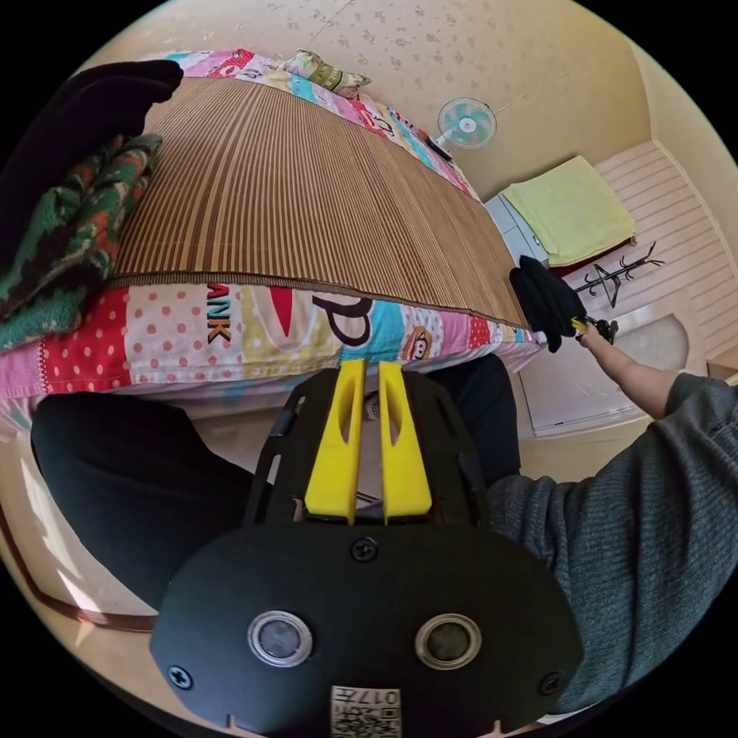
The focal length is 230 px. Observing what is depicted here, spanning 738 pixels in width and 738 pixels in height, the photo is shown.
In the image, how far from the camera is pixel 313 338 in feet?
1.135

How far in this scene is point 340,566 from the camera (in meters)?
0.043

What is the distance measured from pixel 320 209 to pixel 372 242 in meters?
0.140

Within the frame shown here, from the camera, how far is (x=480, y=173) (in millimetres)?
1881

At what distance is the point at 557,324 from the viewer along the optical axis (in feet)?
3.099

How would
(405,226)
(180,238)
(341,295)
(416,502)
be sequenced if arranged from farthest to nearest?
(405,226) > (341,295) > (180,238) > (416,502)

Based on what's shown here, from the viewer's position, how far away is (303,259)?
350 millimetres

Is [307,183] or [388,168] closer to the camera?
[307,183]

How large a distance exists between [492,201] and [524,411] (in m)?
2.750

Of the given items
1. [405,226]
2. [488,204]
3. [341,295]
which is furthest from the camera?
[488,204]

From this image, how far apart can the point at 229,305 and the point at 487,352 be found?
0.771m

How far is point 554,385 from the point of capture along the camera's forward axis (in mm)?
2398

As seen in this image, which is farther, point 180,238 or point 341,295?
point 341,295

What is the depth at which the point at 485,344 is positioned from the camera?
707 mm

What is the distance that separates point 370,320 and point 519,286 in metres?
1.080

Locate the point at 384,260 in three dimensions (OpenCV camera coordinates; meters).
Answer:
(0.034, -0.243, 0.494)

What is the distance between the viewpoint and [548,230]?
1.810 m

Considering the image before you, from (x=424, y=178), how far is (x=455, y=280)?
680 millimetres

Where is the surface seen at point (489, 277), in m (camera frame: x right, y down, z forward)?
(0.516, -0.393, 0.880)

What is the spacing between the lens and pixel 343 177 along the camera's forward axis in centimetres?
52.0

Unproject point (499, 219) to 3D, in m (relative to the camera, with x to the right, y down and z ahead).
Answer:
(1.546, -1.784, 2.187)

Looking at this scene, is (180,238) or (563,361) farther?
(563,361)

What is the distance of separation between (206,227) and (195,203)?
64mm
